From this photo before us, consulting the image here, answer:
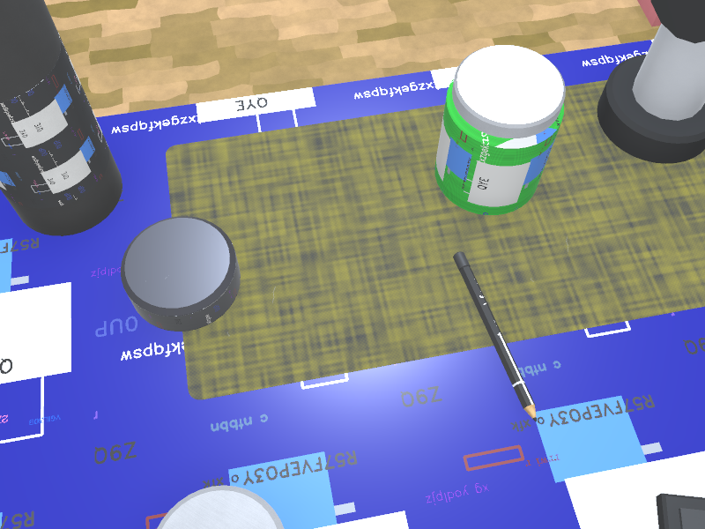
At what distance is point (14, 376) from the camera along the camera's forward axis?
1.783 ft

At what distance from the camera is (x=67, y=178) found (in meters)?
0.55

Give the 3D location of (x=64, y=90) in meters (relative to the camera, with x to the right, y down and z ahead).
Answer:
(-0.193, -0.117, 0.502)

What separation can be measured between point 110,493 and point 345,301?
8.41 inches

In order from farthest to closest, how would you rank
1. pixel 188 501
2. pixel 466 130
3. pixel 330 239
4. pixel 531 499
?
pixel 330 239, pixel 466 130, pixel 531 499, pixel 188 501

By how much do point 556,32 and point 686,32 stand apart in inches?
59.57

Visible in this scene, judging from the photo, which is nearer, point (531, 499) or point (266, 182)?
point (531, 499)

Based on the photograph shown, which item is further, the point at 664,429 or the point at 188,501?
the point at 664,429

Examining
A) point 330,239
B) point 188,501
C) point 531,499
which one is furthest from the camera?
point 330,239

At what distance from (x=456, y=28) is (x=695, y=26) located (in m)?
1.50

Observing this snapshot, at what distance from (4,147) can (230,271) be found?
17.3 centimetres

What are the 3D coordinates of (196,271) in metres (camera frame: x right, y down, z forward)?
(-0.114, 0.005, 0.547)

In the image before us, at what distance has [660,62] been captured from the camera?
0.59 metres

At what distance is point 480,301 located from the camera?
56.5 centimetres

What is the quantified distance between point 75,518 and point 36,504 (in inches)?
1.14

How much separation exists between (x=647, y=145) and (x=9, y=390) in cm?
53.5

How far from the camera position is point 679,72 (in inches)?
22.76

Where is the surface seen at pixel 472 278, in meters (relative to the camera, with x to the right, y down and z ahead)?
(0.093, 0.011, 0.575)

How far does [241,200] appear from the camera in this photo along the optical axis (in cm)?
62.0

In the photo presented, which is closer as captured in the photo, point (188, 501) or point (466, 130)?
point (188, 501)

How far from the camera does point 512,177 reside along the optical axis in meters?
0.56

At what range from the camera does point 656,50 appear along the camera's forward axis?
0.59 m

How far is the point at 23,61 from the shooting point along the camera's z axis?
457 mm
